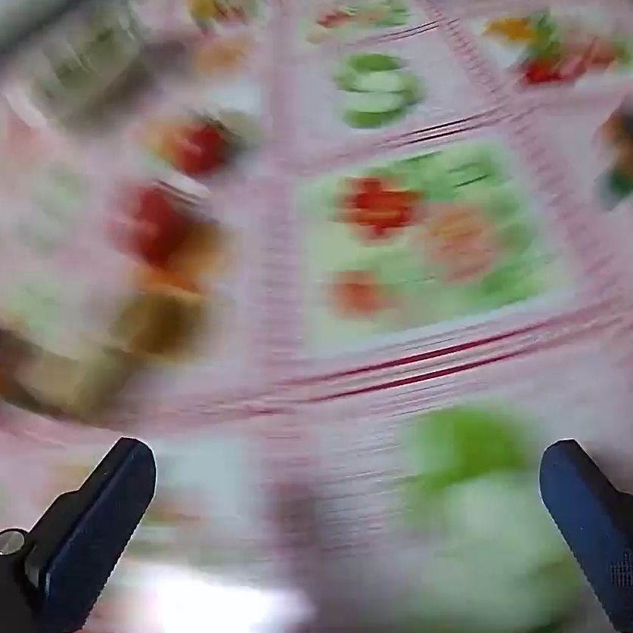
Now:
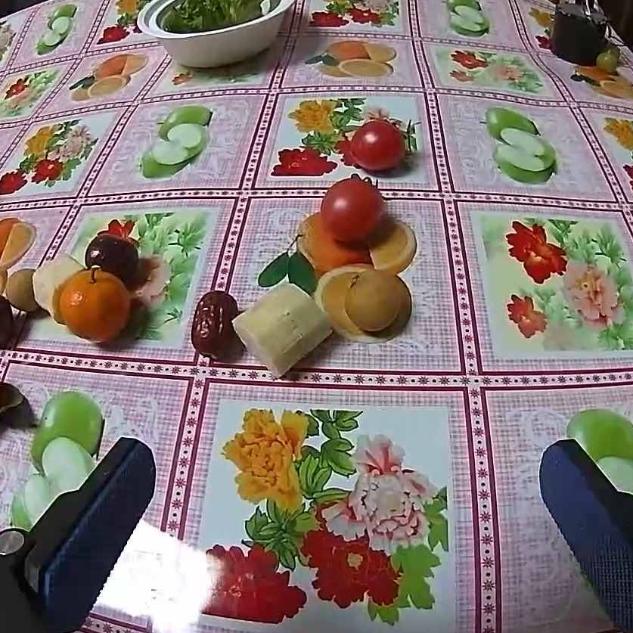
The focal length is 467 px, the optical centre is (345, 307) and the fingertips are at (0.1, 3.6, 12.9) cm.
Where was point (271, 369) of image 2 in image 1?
[78, 416]
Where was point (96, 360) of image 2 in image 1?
out of view
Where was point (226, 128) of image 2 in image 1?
[91, 178]
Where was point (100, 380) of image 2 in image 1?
out of view
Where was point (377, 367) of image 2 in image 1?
[177, 398]
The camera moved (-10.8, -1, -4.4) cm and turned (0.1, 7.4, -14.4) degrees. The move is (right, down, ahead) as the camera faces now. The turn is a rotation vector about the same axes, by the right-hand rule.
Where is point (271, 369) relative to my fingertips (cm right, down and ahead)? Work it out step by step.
Match in image 1: (78, 416)
Lens distortion: too large to triangulate
Estimated depth ≈ 19.8 cm
Right of the camera = (x − centre x) × depth / focal length = (271 − 345) × 19.8 / 467 = -3.1 cm
Down from the camera = (y − centre y) × depth / focal length = (369 − 307) × 19.8 / 467 = 2.6 cm
From the fingertips = (right, down, depth) − fingertips = (-3.1, 2.6, 19.8) − (0.1, 3.6, 12.9) = (-3.2, -1.0, 6.9) cm
Between the fingers? no
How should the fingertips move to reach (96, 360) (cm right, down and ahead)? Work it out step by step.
Match in image 1: out of view, so can't triangulate
Estimated depth ≈ 20.9 cm
Right of the camera ≈ -12.5 cm
Down from the camera ≈ 2.6 cm
From the fingertips = (right, down, depth) − fingertips = (-12.5, 2.6, 20.9) − (0.1, 3.6, 12.9) = (-12.6, -1.0, 8.0) cm
Between the fingers? no
